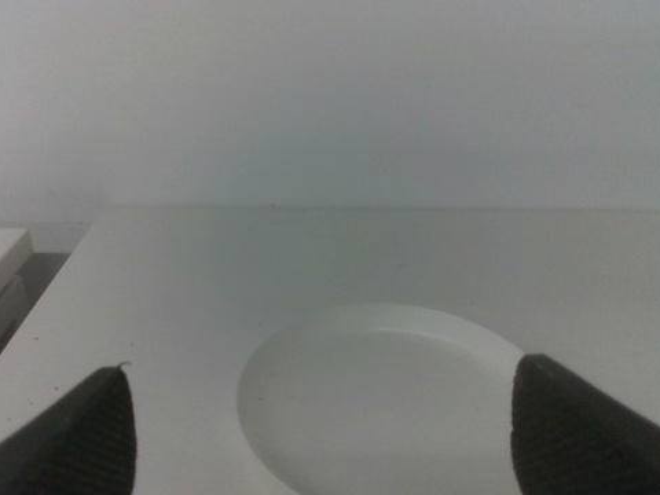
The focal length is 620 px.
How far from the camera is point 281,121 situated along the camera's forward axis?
1.990 ft

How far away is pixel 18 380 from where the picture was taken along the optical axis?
1.269ft

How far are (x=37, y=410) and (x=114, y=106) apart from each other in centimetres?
33.1

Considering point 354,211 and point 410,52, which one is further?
point 354,211

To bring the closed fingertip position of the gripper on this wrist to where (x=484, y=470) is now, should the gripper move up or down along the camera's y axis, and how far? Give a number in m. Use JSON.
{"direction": "down", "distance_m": 0.089}

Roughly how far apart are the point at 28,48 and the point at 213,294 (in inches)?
11.80

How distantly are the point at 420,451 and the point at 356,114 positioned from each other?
1.172ft

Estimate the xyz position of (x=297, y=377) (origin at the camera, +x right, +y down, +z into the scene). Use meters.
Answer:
(-0.021, 0.083, 0.397)

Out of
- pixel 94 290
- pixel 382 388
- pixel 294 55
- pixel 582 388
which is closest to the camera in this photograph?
pixel 582 388

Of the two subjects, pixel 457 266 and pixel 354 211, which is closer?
pixel 457 266

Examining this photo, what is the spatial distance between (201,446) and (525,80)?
1.466 feet

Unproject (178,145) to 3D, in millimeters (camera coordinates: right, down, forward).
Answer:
(-151, -102, 615)

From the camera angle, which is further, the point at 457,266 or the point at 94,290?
the point at 457,266

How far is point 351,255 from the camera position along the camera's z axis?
555 mm

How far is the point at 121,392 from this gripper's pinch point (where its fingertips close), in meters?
0.04

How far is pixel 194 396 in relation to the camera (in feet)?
1.24

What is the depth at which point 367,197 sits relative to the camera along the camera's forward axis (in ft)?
2.12

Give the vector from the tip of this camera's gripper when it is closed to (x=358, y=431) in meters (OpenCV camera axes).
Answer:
(0.016, 0.076, 0.236)

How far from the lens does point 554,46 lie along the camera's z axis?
58.0 cm

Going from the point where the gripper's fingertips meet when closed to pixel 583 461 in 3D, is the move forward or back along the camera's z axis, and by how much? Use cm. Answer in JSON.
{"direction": "back", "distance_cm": 2.6}

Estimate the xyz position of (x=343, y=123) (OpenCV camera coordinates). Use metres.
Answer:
(0.013, -0.122, 0.609)

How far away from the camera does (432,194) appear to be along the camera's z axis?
25.46 inches

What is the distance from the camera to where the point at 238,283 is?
0.51m

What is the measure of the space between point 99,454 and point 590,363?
0.38 m

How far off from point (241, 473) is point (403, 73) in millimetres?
402

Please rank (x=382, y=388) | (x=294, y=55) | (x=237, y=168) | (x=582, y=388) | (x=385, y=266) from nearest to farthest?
1. (x=582, y=388)
2. (x=382, y=388)
3. (x=385, y=266)
4. (x=294, y=55)
5. (x=237, y=168)

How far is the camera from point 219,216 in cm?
62.4
